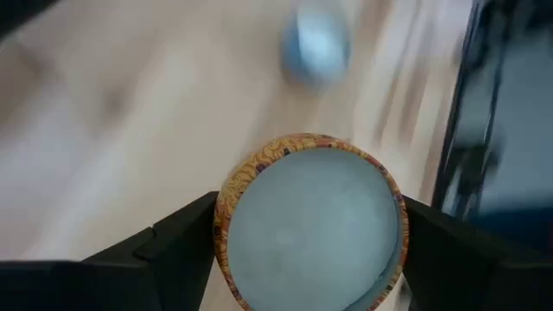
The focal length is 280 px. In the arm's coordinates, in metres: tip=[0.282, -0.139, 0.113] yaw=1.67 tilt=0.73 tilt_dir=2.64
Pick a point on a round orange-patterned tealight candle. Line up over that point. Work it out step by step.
Round orange-patterned tealight candle: pixel (312, 226)
Spot straight below the gripper: (304, 207)
Gap right in the image ≈ -0.009 m (as if seen from straight overhead; perspective puts the point's pixel right of the landing spot)
Gap up in the image ≈ -0.008 m
Image right, in the arm's axes = (cos(yaw), sin(yaw)) = (cos(1.67), sin(1.67)) = (-0.099, 0.995)
Image up, in the arm's axes = (-sin(yaw), cos(yaw)) = (-0.995, -0.099)
Move = gap right · image right + gap up · image up = -0.009 · (-0.099, 0.995) + (-0.008) · (-0.995, -0.099) = (0.009, -0.008) m
Goal = tip + move = (0.282, -0.139) + (0.009, -0.008) = (0.291, -0.147) m
Distance to move = √(0.009² + (-0.008)²) = 0.012 m
Lined up already (within 0.02 m)? 0.012 < 0.02, so yes
